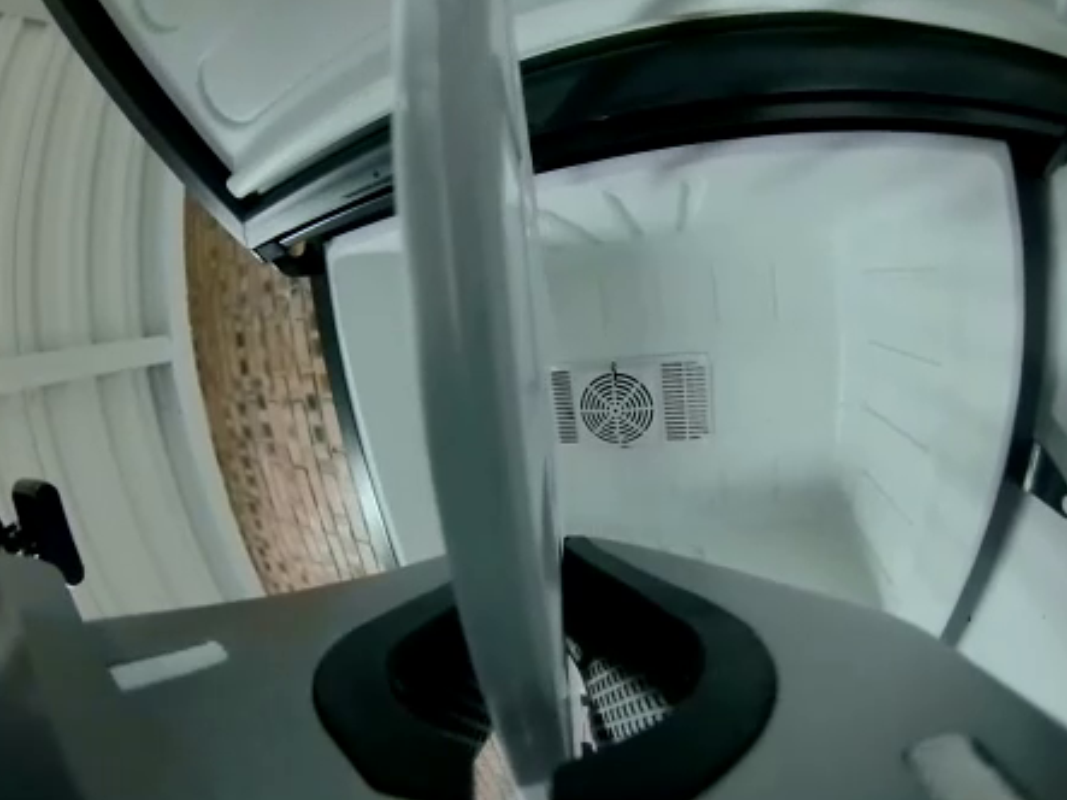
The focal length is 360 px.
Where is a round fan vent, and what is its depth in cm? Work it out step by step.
Pixel: (617, 403)
Edges: (591, 381), (642, 433)
Apparent size = sqrt((642 - 591)^2 + (433 - 381)^2) = 73 px
Physical size: about 8.2 cm
Depth = focal length * physical size / apparent size = 360 * 8.2 / 73 = 40.4 cm
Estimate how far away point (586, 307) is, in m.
0.39
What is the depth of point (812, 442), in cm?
34.3
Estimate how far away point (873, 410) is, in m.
0.28
